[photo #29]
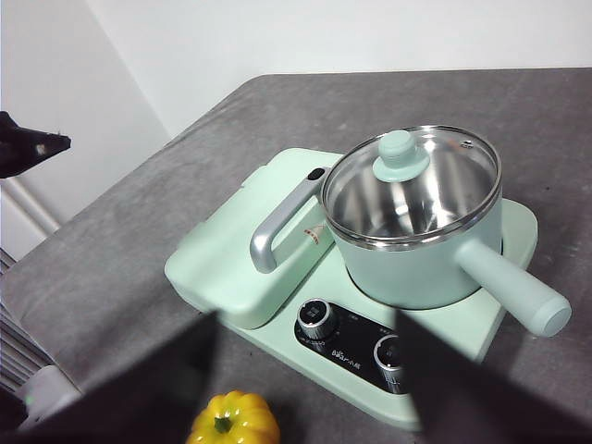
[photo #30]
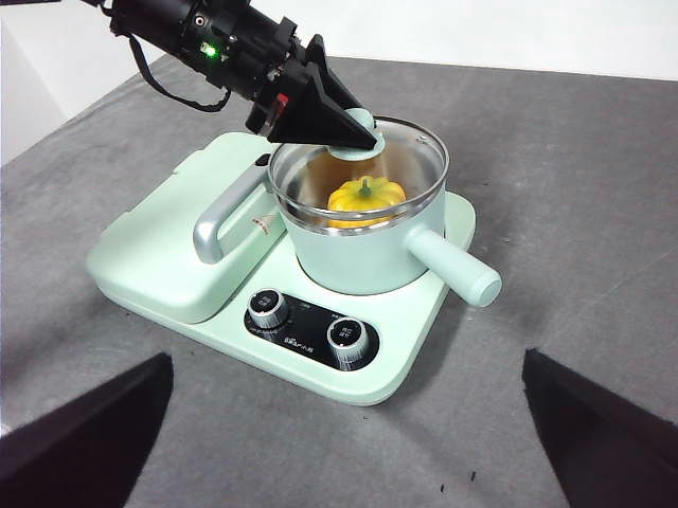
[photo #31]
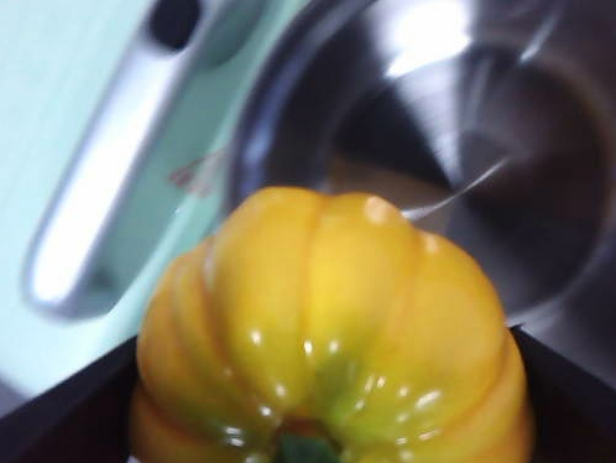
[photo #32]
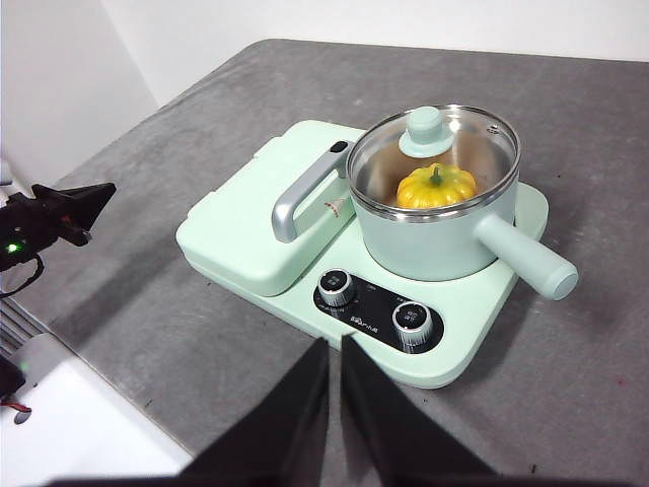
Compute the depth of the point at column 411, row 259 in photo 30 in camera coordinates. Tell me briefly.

Roughly 41.6 cm.

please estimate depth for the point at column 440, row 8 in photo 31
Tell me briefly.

Somewhere near 18.3 cm.

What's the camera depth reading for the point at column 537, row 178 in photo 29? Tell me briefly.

Depth: 51.0 cm.

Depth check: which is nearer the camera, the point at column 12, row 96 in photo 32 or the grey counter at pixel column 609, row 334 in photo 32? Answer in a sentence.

It's the grey counter at pixel column 609, row 334 in photo 32.

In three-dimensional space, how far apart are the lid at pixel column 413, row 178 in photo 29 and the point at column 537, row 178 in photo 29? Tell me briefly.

Somewhere around 24.0 cm.

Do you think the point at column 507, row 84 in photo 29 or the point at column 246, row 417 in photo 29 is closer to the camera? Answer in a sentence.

The point at column 246, row 417 in photo 29 is closer.

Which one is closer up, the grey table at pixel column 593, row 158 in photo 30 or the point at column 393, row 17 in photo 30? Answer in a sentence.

The grey table at pixel column 593, row 158 in photo 30 is closest.

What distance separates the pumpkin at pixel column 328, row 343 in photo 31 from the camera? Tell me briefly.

Somewhere near 8.9 cm.

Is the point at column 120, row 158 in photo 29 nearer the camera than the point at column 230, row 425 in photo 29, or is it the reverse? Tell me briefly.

Going with the point at column 230, row 425 in photo 29.

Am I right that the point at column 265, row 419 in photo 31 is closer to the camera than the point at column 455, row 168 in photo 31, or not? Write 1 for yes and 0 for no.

1

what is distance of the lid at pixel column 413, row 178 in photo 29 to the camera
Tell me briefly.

Roughly 36.3 cm from the viewpoint.

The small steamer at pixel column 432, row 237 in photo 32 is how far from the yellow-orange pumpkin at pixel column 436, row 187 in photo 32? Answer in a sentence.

That's roughly 7.7 cm.

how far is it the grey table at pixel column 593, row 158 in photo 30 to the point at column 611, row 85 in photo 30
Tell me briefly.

Roughly 17.6 cm.

